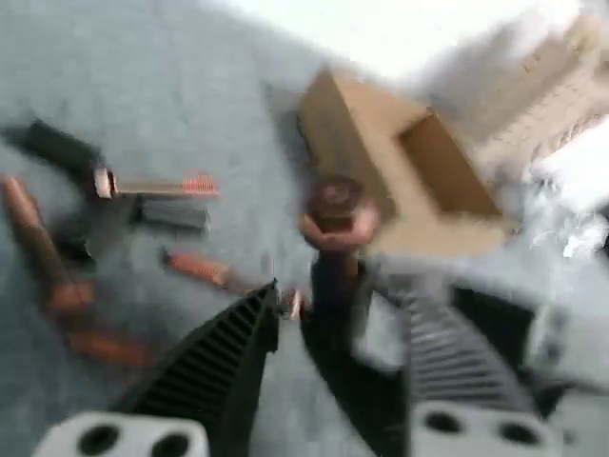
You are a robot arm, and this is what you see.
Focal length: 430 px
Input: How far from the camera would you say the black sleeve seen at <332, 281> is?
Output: About 120 millimeters.
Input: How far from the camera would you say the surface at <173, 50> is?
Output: About 295 millimeters.
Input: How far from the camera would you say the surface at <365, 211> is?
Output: About 109 millimeters.
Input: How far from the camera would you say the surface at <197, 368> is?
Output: About 94 millimeters.
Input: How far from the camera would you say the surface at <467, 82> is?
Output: About 620 millimeters.
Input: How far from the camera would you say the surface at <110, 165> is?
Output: About 215 millimeters.
